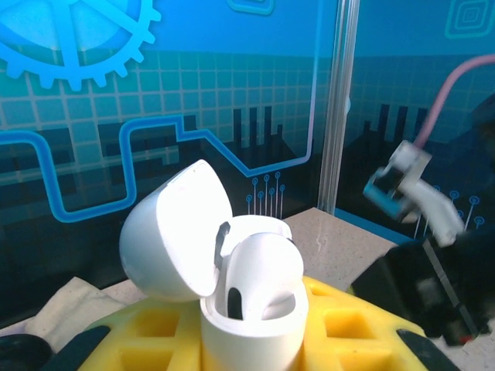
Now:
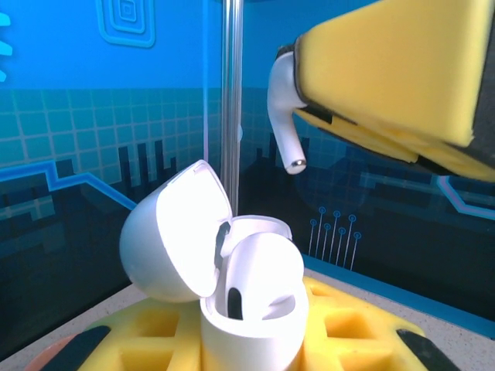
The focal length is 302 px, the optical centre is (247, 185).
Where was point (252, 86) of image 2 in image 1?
[365, 56]
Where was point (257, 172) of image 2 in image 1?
[362, 147]
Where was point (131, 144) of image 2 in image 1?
[244, 107]
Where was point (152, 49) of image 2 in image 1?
[270, 17]
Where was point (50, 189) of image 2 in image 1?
[177, 140]
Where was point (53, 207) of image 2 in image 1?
[178, 156]
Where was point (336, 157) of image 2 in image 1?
[461, 129]
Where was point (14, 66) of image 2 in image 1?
[161, 30]
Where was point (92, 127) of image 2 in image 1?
[214, 88]
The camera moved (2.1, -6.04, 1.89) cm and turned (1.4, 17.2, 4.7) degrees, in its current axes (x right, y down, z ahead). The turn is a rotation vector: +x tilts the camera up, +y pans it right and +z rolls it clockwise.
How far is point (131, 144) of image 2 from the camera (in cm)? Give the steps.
In image 1: (244, 107)
Lens distortion: small
With the camera's turn undone = (244, 107) rotated by (-1.4, -17.2, -4.7) degrees = (144, 115)
Parallax in y = 115 - 144 = -29 px
Pixels from centre = 115 - 185 = -70 px
Depth = (focal length × move down - pixels from centre × move ahead) / parallax = (302 × (-6.04) - (-70) × 1.89) / (-29) = (-1824.08 - (-132.3)) / (-29) = -1691.78 / (-29) = 58.3 cm
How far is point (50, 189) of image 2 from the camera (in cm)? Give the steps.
In image 1: (177, 140)
Lens distortion: small
With the camera's turn undone = (177, 140) rotated by (-1.4, -17.2, -4.7) degrees = (68, 153)
Parallax in y = 153 - 189 = -36 px
Pixels from centre = 153 - 185 = -32 px
Depth = (focal length × move down - pixels from centre × move ahead) / parallax = (302 × (-6.04) - (-32) × 1.89) / (-36) = (-1824.08 - (-60.48)) / (-36) = -1763.6 / (-36) = 49.0 cm
